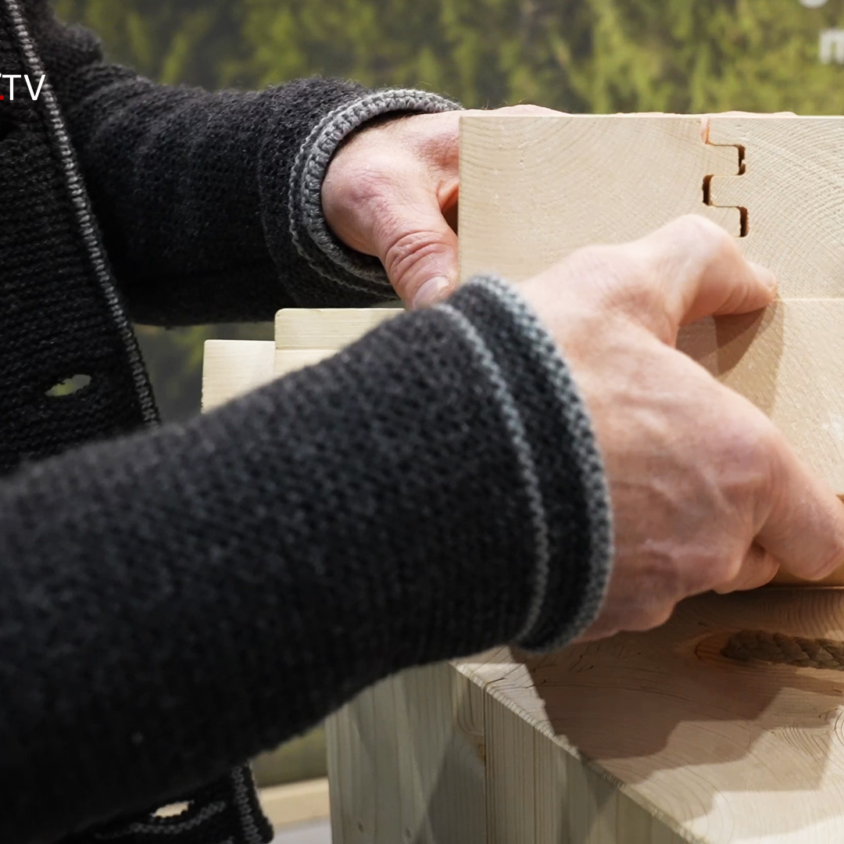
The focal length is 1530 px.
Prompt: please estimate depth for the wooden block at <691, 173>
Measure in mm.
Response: 527 mm.

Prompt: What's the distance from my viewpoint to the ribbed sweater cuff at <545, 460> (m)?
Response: 0.411 m.

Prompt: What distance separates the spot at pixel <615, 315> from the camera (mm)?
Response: 439 mm.

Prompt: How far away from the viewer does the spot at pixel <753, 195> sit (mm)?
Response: 528 mm.

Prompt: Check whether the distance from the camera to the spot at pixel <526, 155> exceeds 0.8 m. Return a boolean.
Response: False

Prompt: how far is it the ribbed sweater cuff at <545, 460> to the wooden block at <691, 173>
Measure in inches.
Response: 6.2 in.

